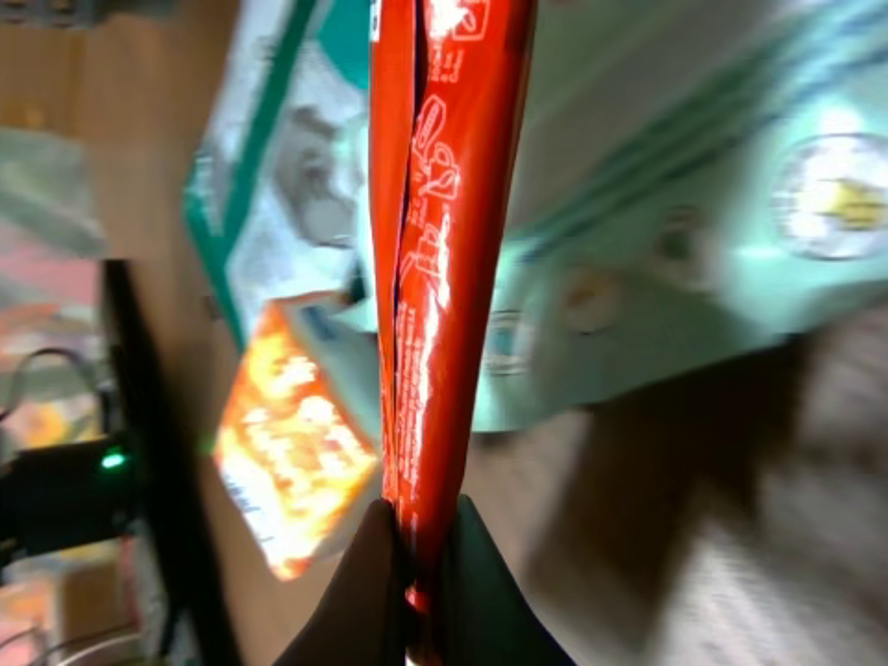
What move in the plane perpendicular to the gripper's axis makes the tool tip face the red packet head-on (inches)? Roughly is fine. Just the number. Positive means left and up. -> [0, 3]
